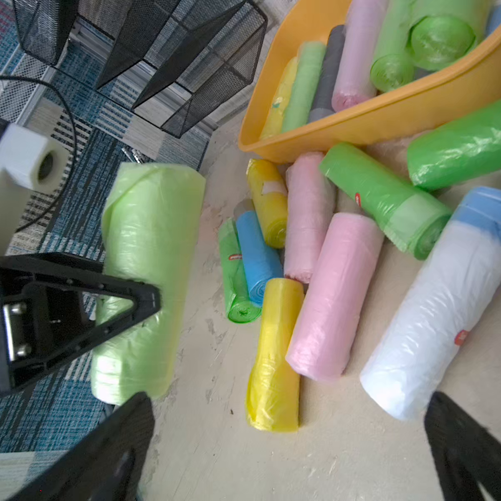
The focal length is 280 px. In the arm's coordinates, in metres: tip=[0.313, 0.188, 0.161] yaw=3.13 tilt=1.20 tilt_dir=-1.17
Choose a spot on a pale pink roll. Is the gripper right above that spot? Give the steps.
Pale pink roll: pixel (325, 331)
Spot straight below the gripper: (455, 424)
Offset right in the picture ~ -0.068 m
Offset up in the picture ~ 0.062 m
Picture right, in the arm's axes = (cos(yaw), sin(yaw)) = (cos(3.13), sin(3.13)) = (-1.000, 0.012)
Picture up, in the arm's axes = (-sin(yaw), cos(yaw)) = (-0.012, -1.000)
Move = offset right * picture right + offset up * picture up = -0.068 * (-1.000, 0.012) + 0.062 * (-0.012, -1.000) = (0.067, -0.063) m
Goal = tip + move = (0.313, 0.188) + (0.067, -0.063) = (0.380, 0.125) m
Length of the move = sqrt(0.067**2 + (-0.063)**2) = 0.092 m
Lined up (within 0.02 m)? 0.092 >= 0.02, so no
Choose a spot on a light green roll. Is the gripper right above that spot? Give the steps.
Light green roll: pixel (313, 49)
Spot straight below the gripper: (455, 424)
Offset right in the picture ~ -0.039 m
Offset up in the picture ~ 0.415 m
Picture right, in the arm's axes = (cos(yaw), sin(yaw)) = (cos(3.13), sin(3.13)) = (-1.000, 0.012)
Picture up, in the arm's axes = (-sin(yaw), cos(yaw)) = (-0.012, -1.000)
Move = offset right * picture right + offset up * picture up = -0.039 * (-1.000, 0.012) + 0.415 * (-0.012, -1.000) = (0.034, -0.415) m
Goal = tip + move = (0.313, 0.188) + (0.034, -0.415) = (0.347, -0.227) m
Length of the move = sqrt(0.034**2 + (-0.415)**2) = 0.416 m
Lined up (within 0.02 m)? 0.416 >= 0.02, so no
